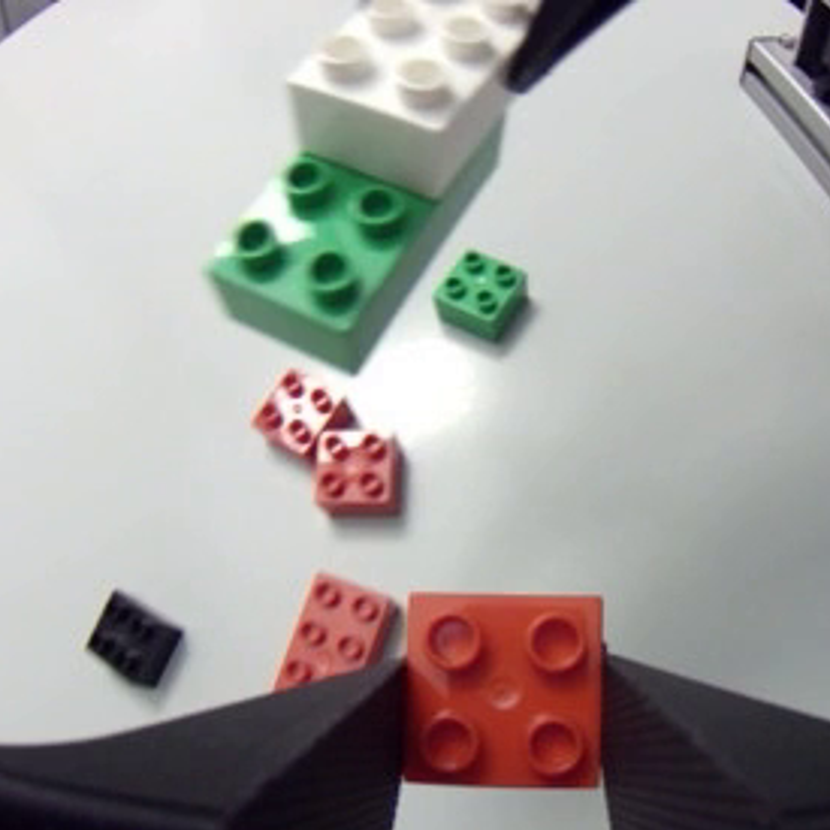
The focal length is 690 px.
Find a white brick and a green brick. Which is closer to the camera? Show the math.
White brick: pixel (396, 89), depth ≈ 9.9 cm
Green brick: pixel (484, 288), depth ≈ 29.4 cm
Depths: 9.9 < 29.4
Answer: white brick
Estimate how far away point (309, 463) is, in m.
0.292
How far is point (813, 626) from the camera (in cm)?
25.6
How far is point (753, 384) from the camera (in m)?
0.292
